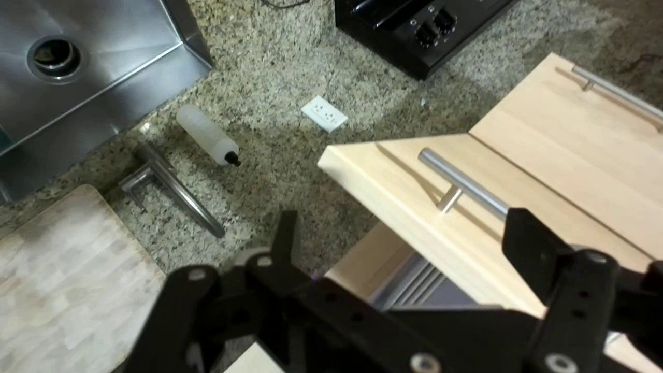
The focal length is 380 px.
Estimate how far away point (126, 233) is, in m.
0.801
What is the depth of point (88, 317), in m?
0.725
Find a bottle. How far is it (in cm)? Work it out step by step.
Location: (217, 144)
Endpoints: (200, 146), (219, 127)
Size in the image = sqrt((219 - 200)^2 + (146 - 127)^2) = 27 px
Physical size: about 6.1 cm
Distance from the camera = focal length * physical size / size in the image = 380 * 6.1 / 27 = 85.9 cm
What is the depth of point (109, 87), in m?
0.895
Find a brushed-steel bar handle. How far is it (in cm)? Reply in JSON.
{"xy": [594, 81], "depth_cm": 62.7}
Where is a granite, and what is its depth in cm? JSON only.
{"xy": [288, 60], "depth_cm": 107.4}
